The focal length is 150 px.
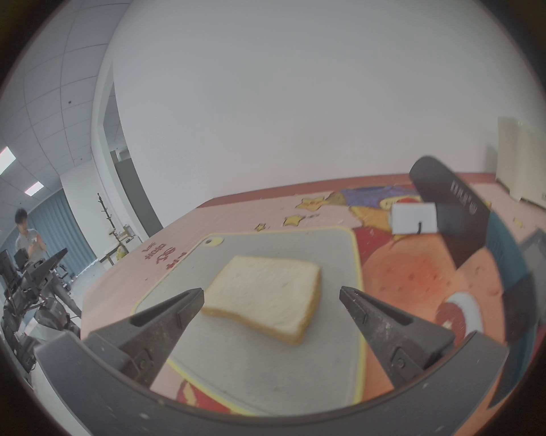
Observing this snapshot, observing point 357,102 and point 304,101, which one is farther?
point 304,101

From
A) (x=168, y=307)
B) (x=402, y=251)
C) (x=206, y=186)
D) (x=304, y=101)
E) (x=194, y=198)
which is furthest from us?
(x=194, y=198)

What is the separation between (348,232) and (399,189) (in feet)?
0.599

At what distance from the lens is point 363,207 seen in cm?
21.8

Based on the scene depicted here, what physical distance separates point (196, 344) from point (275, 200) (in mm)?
322

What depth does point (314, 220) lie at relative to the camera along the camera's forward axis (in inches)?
8.92

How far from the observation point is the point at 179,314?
0.204 feet

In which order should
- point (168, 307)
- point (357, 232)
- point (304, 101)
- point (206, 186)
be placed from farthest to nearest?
1. point (206, 186)
2. point (304, 101)
3. point (357, 232)
4. point (168, 307)

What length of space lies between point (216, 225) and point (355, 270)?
0.294 meters

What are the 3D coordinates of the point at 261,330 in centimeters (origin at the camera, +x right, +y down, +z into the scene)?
(-0.9, 8.6, 9.5)

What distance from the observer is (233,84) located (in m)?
0.357

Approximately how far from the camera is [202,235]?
0.303 m

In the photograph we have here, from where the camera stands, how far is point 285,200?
344mm

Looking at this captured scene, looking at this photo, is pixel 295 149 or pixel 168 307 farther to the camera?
pixel 295 149

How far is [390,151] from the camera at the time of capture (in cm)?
28.7

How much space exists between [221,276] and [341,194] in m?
0.269

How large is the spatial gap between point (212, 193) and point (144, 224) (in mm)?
2335

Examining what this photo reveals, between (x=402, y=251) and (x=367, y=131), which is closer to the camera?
(x=402, y=251)

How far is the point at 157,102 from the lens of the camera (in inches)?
19.83

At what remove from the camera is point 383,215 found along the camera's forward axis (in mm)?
182

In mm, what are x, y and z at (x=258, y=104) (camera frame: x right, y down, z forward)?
(-41, -334, 367)

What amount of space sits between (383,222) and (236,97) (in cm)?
51.1

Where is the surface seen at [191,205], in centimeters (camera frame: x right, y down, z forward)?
(-45.2, -7.0, 76.1)
